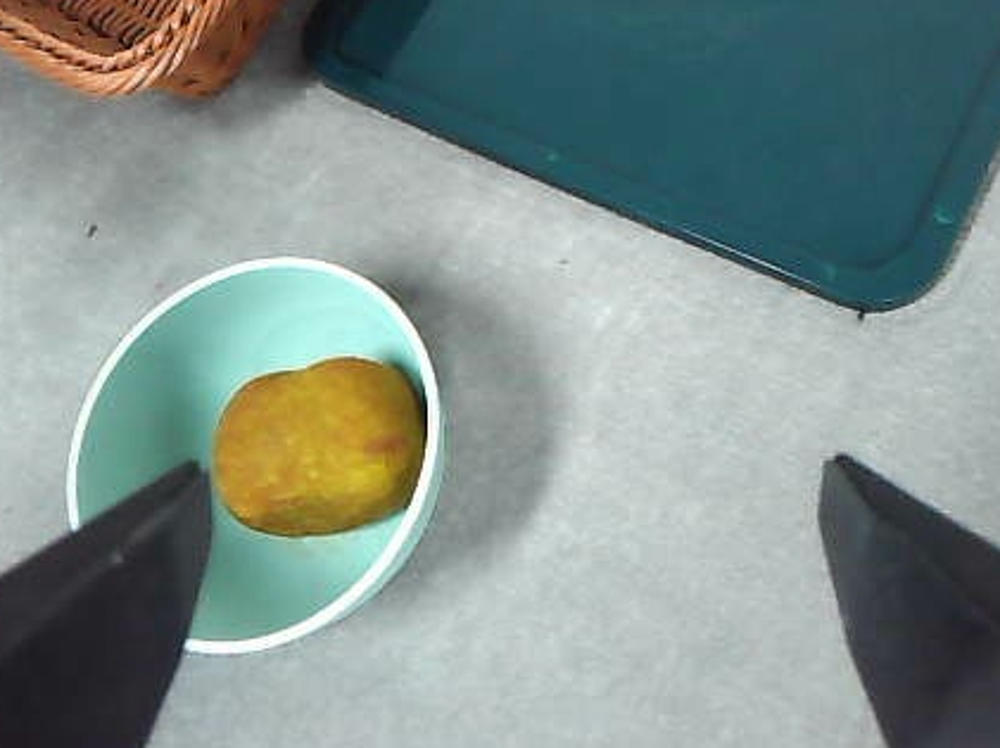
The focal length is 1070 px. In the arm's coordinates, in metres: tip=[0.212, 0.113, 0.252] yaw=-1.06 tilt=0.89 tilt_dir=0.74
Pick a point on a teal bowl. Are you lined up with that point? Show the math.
Teal bowl: at (141, 385)
Where the gripper would land, going straight down: (719, 691)
Offset right in the picture ≈ -0.176 m
Offset up in the picture ≈ 0.089 m
Picture right, in the arm's axes = (cos(yaw), sin(yaw)) = (cos(-1.06), sin(-1.06)) = (0.489, -0.872)
Picture up, in the arm's axes = (-sin(yaw), cos(yaw)) = (0.872, 0.489)
Move = offset right · picture right + offset up · picture up = -0.176 · (0.489, -0.872) + 0.089 · (0.872, 0.489) = (-0.008, 0.197) m
Target = tip + move = (0.212, 0.113) + (-0.008, 0.197) = (0.204, 0.310) m
Length of the move = √((-0.008)² + 0.197²) = 0.197 m
Lined up (within 0.02 m)? 0.197 ≥ 0.02, so no
